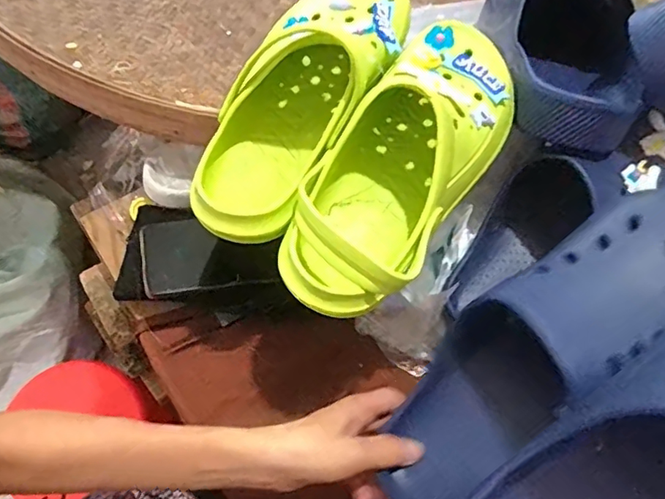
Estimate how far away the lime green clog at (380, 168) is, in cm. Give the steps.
Opposite edges: (487, 37), (306, 306)
Physical size: about 25.3 cm
Size in pixels = sqrt((487 - 306)^2 + (306 - 37)^2) = 324 px
Focal length: about 530 px
Distance = focal length * physical size / size in pixels = 530 * 25.3 / 324 = 41.4 cm
